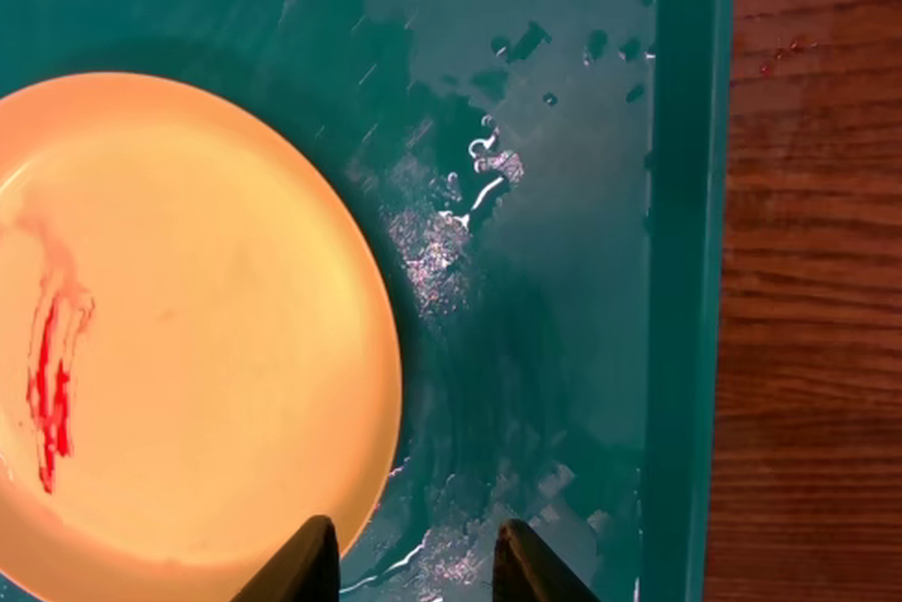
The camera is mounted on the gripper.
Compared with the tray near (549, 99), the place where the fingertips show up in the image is lower.
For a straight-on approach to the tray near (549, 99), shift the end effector 4.0 centimeters right and 6.0 centimeters up.
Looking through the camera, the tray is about 17.9 centimeters away.
